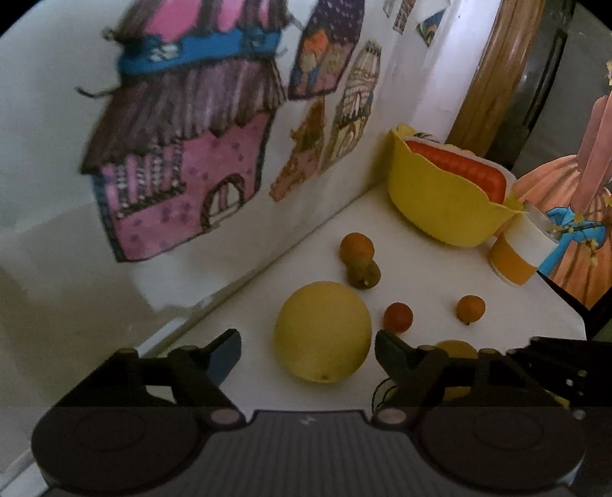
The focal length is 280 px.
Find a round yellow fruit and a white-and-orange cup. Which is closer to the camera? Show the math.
Round yellow fruit: pixel (324, 325), depth: about 13.2 cm
White-and-orange cup: pixel (528, 240), depth: about 29.2 cm
Compare the depths: 13.2 < 29.2
Closer to the camera: round yellow fruit
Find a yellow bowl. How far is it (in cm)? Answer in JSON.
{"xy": [443, 202], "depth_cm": 28.4}
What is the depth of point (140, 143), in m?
0.067
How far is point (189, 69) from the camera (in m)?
0.062
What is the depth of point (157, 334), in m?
0.139
